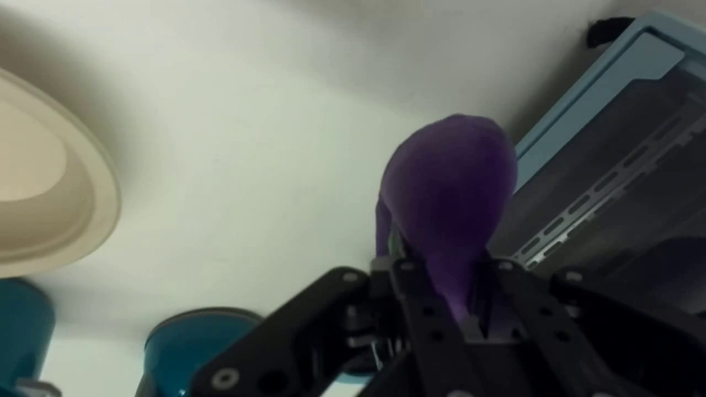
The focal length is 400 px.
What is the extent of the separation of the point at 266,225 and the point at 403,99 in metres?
0.144

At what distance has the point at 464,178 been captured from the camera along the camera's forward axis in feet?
0.455

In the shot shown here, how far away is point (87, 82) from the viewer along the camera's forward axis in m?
0.216

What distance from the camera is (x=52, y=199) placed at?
252 millimetres

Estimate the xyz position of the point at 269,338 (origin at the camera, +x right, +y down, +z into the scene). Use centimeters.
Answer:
(-2.0, 3.2, 9.4)

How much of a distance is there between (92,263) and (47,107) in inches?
6.44

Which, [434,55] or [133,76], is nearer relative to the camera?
[133,76]

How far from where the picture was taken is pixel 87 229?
0.798ft

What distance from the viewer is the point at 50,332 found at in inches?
12.68

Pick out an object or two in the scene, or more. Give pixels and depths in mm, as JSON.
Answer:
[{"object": "toy", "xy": [455, 177], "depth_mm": 139}]

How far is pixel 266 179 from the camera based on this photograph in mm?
288

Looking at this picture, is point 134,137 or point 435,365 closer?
point 435,365

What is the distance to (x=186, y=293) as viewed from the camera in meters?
0.355

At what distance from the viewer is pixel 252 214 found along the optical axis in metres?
0.308

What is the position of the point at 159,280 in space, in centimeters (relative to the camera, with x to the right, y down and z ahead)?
(-16.2, 6.7, 33.6)

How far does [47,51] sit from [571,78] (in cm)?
31.7

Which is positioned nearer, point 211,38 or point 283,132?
point 211,38

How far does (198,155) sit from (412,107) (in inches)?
5.70
